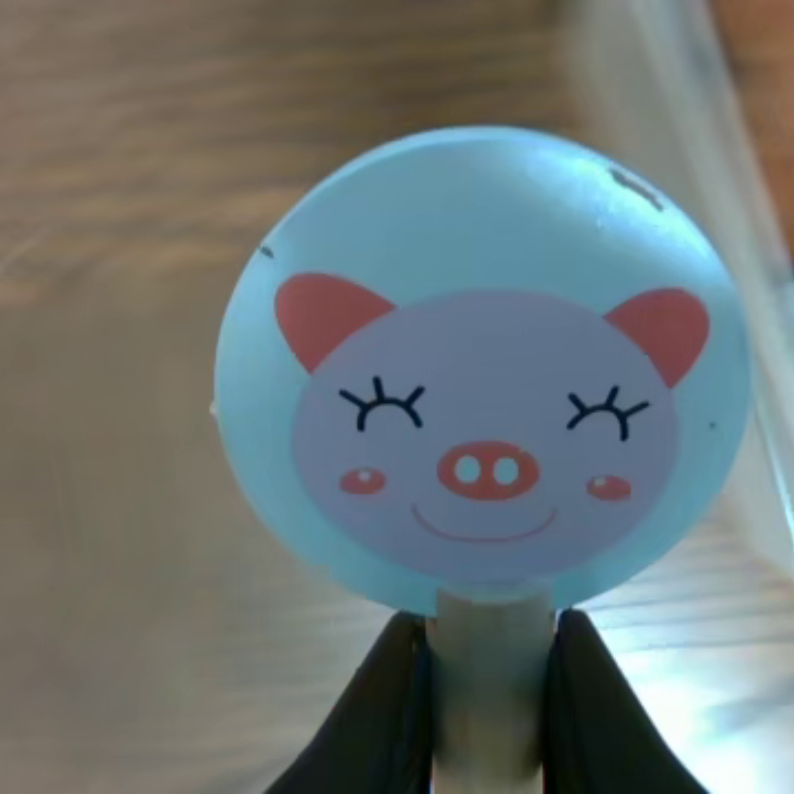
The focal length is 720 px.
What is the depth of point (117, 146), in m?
0.256
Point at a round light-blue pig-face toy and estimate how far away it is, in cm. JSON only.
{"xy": [484, 362], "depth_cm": 6.7}
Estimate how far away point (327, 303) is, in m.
0.065
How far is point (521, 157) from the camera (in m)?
0.061
